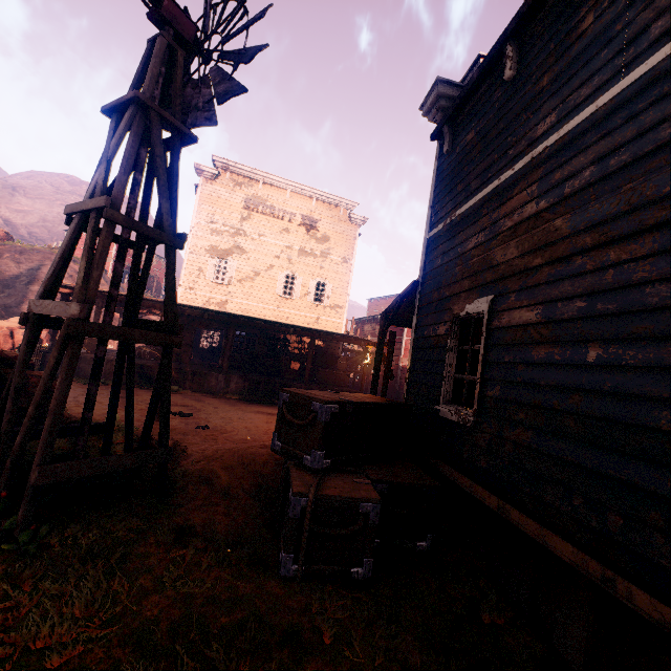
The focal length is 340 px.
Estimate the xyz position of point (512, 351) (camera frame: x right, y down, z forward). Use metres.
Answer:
(2.03, 0.19, 3.85)

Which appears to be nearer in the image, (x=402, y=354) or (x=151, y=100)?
(x=151, y=100)

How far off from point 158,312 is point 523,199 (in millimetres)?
24364

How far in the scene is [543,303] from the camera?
351 centimetres

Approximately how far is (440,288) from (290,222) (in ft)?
55.3

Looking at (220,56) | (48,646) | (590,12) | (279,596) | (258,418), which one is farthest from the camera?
(258,418)

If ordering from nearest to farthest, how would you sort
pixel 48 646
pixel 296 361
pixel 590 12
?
pixel 48 646
pixel 590 12
pixel 296 361

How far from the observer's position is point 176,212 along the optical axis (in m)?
5.06

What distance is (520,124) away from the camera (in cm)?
440

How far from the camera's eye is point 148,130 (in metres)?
4.97

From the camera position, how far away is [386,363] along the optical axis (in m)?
9.59

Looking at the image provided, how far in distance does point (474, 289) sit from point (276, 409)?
10.6 meters

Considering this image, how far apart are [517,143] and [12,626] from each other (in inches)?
277

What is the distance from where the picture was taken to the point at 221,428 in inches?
362

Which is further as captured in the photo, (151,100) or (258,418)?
(258,418)

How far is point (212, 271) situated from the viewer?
19156mm

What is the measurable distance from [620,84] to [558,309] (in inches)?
81.3

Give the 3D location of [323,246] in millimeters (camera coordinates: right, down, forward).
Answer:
(-775, -5694, 21562)

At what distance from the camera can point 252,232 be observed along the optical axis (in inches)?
789

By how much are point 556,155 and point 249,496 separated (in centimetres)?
600

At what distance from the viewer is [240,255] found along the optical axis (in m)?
19.8

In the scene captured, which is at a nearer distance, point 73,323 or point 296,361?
point 73,323

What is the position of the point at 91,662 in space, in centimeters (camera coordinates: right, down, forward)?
(-173, 232, 239)
